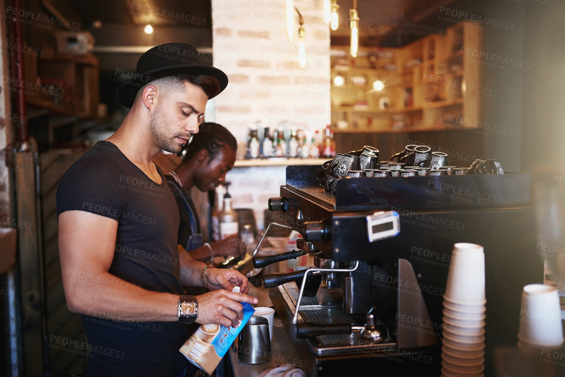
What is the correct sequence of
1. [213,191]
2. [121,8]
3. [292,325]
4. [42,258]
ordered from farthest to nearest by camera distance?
[121,8], [213,191], [42,258], [292,325]

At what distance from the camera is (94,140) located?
500 centimetres

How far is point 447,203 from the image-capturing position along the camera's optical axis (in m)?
1.10

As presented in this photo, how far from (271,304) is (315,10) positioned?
2309 mm

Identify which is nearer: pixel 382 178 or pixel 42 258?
pixel 382 178

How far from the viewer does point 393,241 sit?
1.04 metres

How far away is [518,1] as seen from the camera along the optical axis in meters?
4.11

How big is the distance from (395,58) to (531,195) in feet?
20.2

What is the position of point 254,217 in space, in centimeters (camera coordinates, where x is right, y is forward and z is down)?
(-21, 304, 22)

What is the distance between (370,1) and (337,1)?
1.48 ft

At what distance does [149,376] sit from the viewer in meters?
1.23

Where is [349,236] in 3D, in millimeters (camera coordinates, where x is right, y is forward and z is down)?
(162, 994, 117)

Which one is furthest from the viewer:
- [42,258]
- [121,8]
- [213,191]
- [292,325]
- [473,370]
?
[121,8]

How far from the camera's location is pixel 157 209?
126 centimetres

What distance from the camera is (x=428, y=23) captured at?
580 cm

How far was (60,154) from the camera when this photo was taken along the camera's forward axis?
2494 mm

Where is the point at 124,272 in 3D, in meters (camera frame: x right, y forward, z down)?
(-0.47, 1.22, 0.25)

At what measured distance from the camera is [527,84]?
3.96 m

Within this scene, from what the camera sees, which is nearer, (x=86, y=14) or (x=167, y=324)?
(x=167, y=324)

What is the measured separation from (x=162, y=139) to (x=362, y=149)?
0.67 m

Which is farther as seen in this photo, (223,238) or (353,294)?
(223,238)

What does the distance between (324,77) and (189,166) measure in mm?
1393

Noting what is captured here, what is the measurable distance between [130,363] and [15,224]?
157 centimetres
